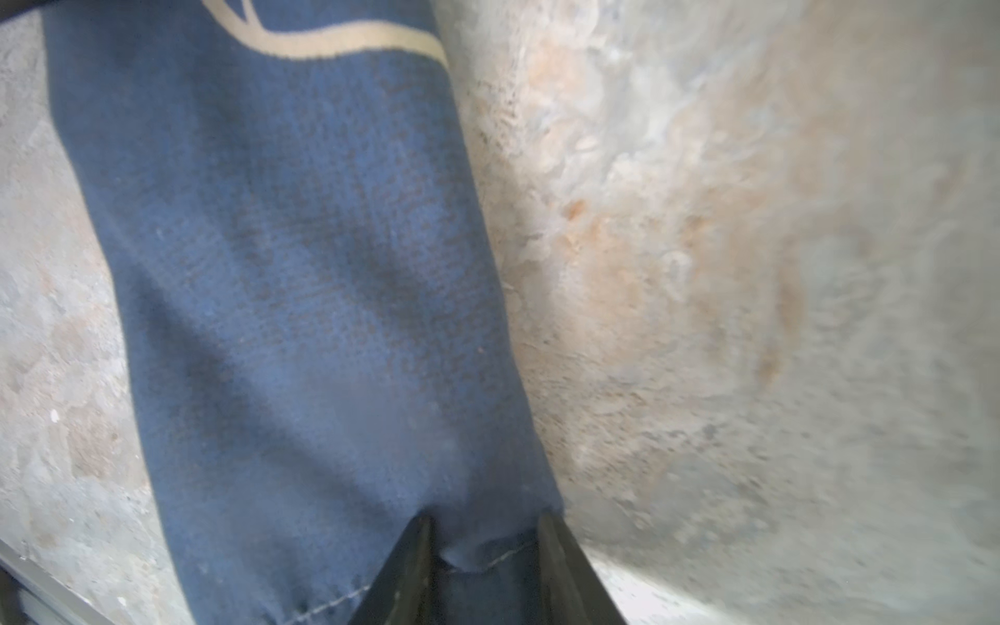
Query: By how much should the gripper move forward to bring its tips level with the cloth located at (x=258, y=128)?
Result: 25 mm
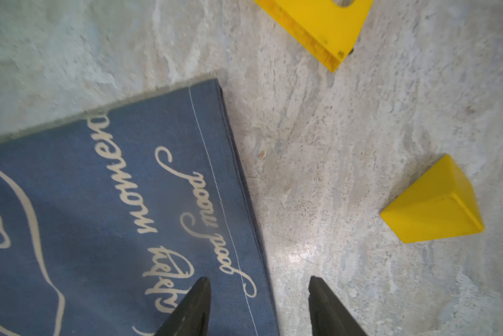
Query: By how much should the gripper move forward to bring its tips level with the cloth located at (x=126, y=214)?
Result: 47 mm
